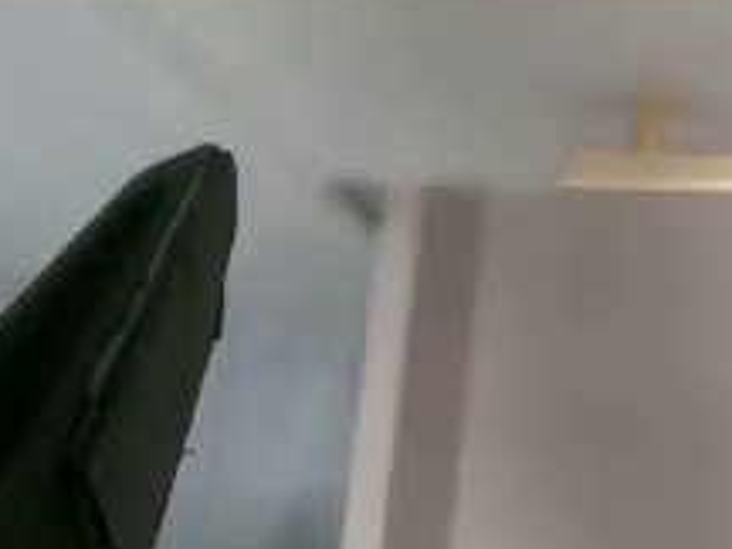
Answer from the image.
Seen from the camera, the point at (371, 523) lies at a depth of 493 mm.
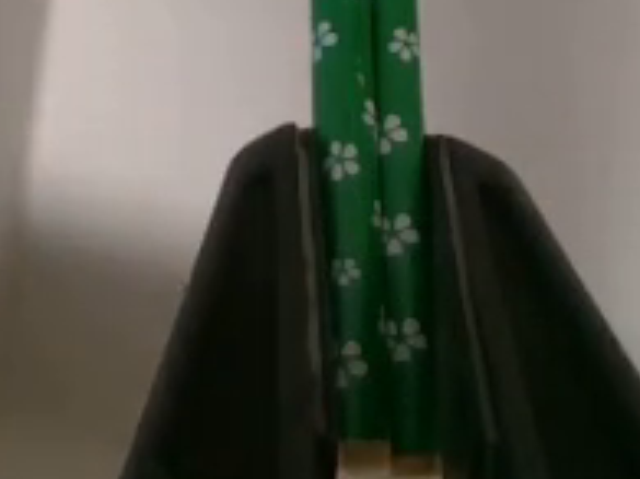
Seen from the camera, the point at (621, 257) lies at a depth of 310 mm.
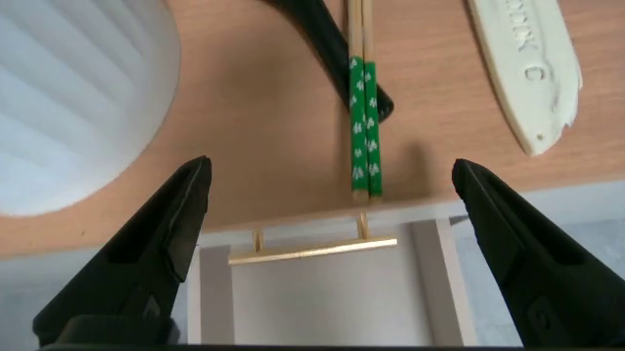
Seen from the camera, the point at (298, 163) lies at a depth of 181 mm.
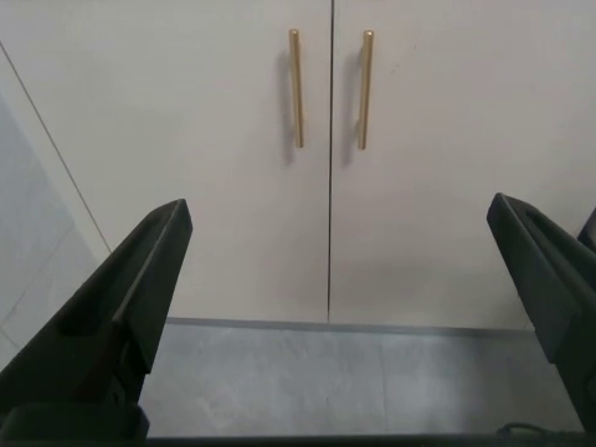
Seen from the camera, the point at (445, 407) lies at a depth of 795 mm.
